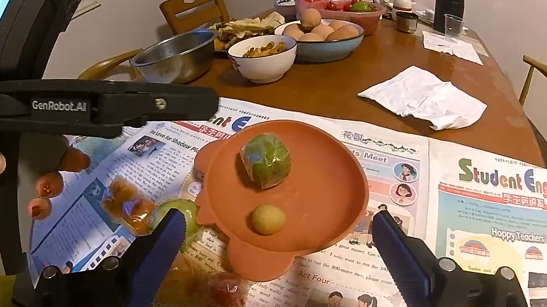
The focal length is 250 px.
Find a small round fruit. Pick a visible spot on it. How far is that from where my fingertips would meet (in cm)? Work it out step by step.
Where the fingertips would meet: pixel (280, 214), depth ~ 12.9 cm
Small round fruit: pixel (268, 219), depth ~ 18.1 cm
Ahead = object depth - fingertip depth = 18.1 - 12.9 = 5.2 cm
Right of the fingertips ~ -0.8 cm
Down from the fingertips ~ 1.9 cm
Straight-line distance = sqrt(ahead**2 + right**2 + down**2) = sqrt(5.2**2 + (-0.8)**2 + 1.9**2) = 5.6 cm
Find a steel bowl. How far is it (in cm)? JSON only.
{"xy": [179, 58], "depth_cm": 37.8}
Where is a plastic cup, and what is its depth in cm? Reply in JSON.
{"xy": [453, 22], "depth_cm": 49.3}
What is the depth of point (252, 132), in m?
0.265
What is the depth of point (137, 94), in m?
0.089
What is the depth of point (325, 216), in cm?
19.8
